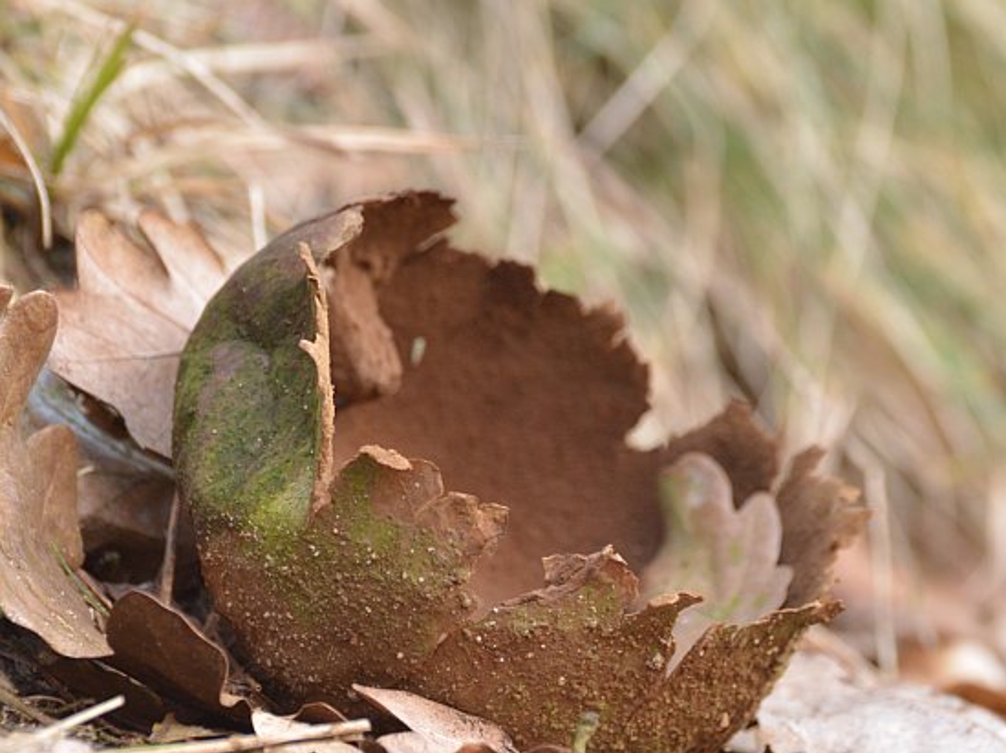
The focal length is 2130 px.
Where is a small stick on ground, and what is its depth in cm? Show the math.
Location: (169, 554)
Edge pixels: (165, 605), (176, 488)
Apparent span = √((176 - 165)² + (605 - 488)²) = 118 px
Physical span ≈ 1.3 cm
Distance from the camera = focal length · physical span / apparent span = 2130 · 1.3 / 118 = 23.5 cm
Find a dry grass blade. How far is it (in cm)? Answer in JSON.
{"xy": [81, 717], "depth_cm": 21.1}
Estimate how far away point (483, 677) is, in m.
0.224
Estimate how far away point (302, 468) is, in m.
0.221
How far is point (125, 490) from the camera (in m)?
0.254
